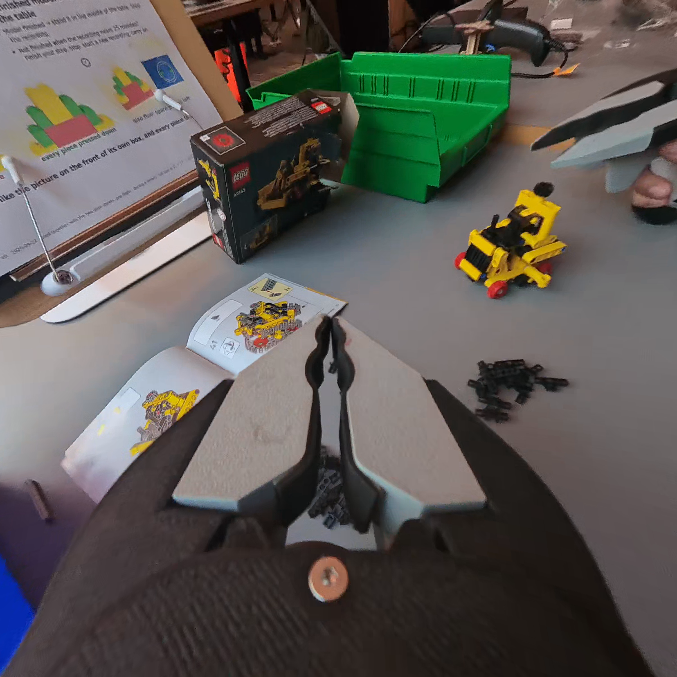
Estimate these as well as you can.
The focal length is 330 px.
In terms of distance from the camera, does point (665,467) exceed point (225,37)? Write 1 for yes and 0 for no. 0
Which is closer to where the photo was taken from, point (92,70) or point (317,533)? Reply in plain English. Point (317,533), by the look of it.
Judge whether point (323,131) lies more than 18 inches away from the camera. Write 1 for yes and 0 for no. 0
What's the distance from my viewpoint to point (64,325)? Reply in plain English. Point (64,325) sits about 13.0 inches away.
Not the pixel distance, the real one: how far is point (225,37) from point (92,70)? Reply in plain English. roughly 75.1 inches
